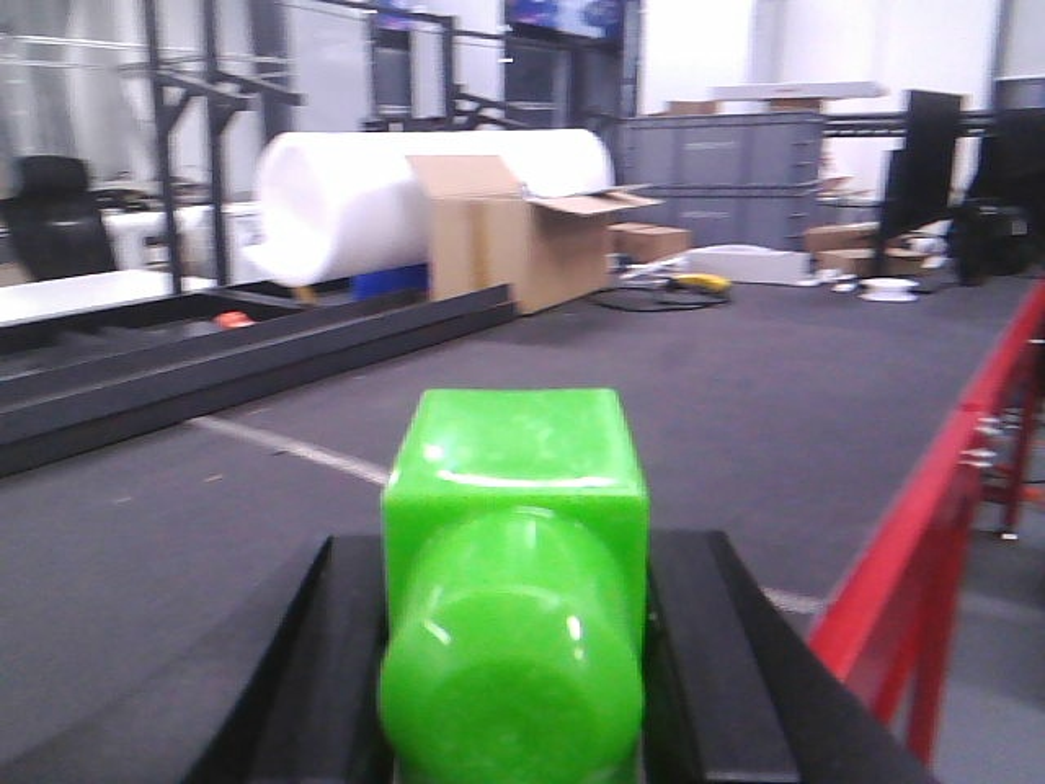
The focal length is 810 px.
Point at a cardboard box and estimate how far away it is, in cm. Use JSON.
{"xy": [542, 245], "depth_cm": 168.7}
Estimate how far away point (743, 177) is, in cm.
232.8
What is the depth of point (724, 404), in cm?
116.8
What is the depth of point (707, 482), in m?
0.919
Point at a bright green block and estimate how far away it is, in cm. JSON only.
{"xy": [516, 505], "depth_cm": 9.8}
